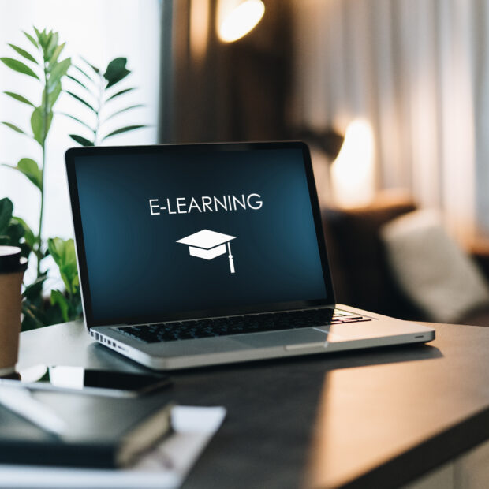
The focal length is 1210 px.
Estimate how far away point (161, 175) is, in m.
1.451
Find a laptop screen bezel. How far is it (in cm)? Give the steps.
Position in the image: (207, 311)
Endpoints: (72, 217), (323, 245)
Apparent size = sqrt((323 - 72)**2 + (245 - 217)**2) = 253 px
Physical size ~ 29.8 cm
Distance from the camera = focal length * physical size / apparent size = 1210 * 29.8 / 253 = 142.5 cm
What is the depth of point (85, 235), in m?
1.400
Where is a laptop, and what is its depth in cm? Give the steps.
Position in the image: (210, 255)
Endpoints: (72, 202), (428, 341)
Apparent size = sqrt((428 - 72)**2 + (341 - 202)**2) = 382 px
Physical size ~ 45.3 cm
Distance from the camera = focal length * physical size / apparent size = 1210 * 45.3 / 382 = 143.5 cm
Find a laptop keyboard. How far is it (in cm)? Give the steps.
Position in the image: (239, 326)
Endpoints: (118, 330), (369, 319)
Apparent size = sqrt((369 - 118)**2 + (330 - 319)**2) = 251 px
Physical size ~ 28.2 cm
Distance from the camera = focal length * physical size / apparent size = 1210 * 28.2 / 251 = 135.9 cm
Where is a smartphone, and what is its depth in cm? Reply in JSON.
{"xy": [88, 381], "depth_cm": 111.6}
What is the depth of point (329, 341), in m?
1.266
